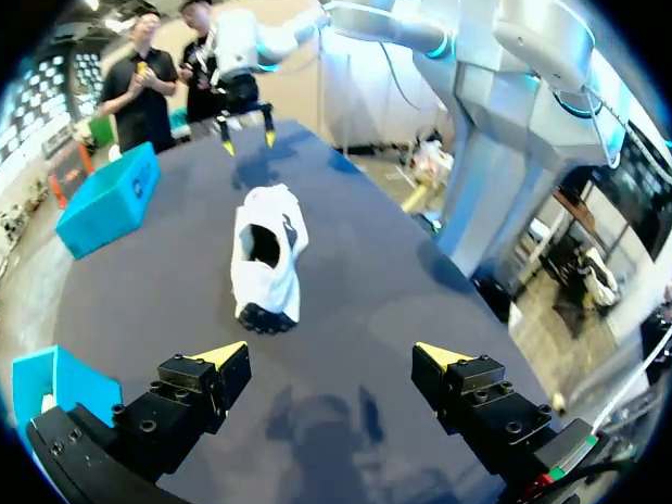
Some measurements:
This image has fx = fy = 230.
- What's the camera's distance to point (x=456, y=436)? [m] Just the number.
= 0.196
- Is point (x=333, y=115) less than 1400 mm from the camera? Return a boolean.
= false
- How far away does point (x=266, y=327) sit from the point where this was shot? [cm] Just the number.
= 29.5
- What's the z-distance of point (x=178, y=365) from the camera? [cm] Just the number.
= 6.1
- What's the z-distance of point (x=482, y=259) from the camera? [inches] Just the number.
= 27.5
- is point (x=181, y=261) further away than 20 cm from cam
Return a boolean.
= true
